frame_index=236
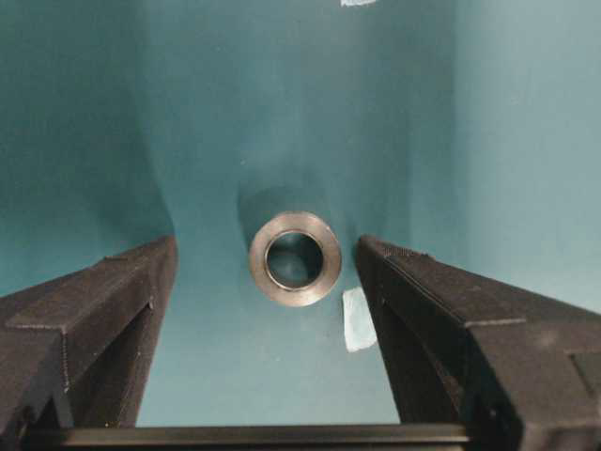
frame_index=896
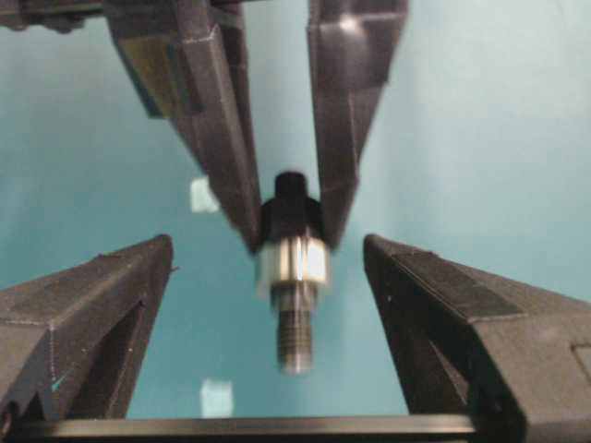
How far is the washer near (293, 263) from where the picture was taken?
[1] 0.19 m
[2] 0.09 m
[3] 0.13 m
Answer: [3] 0.13 m
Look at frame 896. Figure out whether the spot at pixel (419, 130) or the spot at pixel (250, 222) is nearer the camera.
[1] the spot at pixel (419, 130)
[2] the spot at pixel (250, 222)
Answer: [2] the spot at pixel (250, 222)
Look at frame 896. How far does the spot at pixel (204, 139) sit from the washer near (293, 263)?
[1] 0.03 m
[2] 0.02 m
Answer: [1] 0.03 m
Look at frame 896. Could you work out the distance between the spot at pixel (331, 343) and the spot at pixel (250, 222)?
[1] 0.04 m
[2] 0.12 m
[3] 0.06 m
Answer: [2] 0.12 m
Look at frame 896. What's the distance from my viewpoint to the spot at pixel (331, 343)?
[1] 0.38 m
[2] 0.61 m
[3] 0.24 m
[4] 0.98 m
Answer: [3] 0.24 m
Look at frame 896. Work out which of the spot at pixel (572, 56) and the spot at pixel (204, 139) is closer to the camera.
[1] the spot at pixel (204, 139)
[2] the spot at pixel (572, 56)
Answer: [1] the spot at pixel (204, 139)
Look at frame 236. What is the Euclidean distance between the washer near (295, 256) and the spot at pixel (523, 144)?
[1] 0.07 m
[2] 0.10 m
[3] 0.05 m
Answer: [1] 0.07 m
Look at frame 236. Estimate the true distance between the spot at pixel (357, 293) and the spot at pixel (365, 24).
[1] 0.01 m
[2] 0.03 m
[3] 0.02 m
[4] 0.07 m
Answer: [4] 0.07 m
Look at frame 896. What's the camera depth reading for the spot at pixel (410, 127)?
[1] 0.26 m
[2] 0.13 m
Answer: [1] 0.26 m
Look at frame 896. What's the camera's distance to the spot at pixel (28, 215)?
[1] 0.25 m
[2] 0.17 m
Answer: [1] 0.25 m
